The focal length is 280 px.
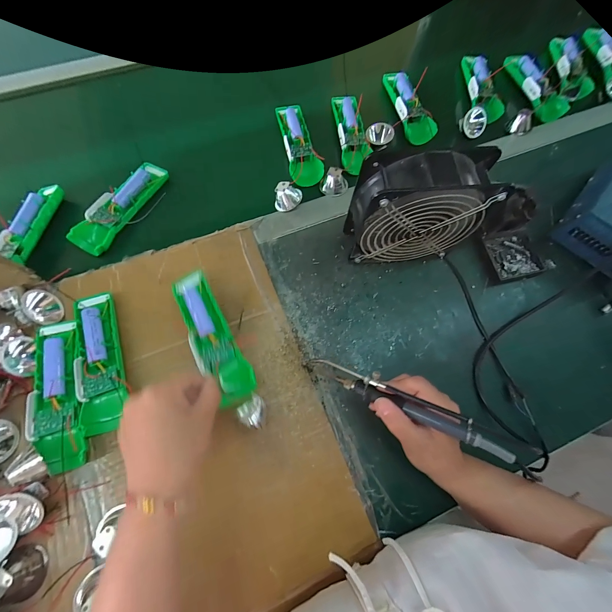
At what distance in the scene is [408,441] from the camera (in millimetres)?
273

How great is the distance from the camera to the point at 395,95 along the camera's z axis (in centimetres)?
44.5

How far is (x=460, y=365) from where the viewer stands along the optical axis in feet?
1.185

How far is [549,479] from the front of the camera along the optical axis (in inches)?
42.05

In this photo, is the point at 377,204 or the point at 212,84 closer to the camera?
the point at 377,204

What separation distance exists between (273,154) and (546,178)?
1.495 ft

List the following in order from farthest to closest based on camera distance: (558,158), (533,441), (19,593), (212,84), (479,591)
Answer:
(212,84)
(558,158)
(533,441)
(19,593)
(479,591)

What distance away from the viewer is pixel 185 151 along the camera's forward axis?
55.7 cm

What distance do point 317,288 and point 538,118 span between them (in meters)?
0.423

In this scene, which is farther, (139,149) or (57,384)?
(139,149)

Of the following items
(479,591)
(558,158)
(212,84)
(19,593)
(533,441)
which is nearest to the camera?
(479,591)

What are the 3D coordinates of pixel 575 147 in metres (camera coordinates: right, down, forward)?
(0.367, -0.215, 0.385)

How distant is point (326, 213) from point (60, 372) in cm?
37.6

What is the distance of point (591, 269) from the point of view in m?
0.353

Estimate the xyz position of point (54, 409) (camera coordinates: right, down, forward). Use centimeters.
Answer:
(-25.7, 10.6, 29.0)

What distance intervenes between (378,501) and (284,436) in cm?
12.5

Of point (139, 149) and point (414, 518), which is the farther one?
point (139, 149)

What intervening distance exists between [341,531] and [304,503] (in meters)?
0.045

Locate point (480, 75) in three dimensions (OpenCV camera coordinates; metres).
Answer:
(0.265, -0.350, 0.430)

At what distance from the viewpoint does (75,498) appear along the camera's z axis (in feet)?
0.947

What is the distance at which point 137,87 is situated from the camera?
50.0 cm

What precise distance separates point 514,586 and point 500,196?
30.4 cm

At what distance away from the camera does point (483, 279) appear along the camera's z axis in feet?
1.269
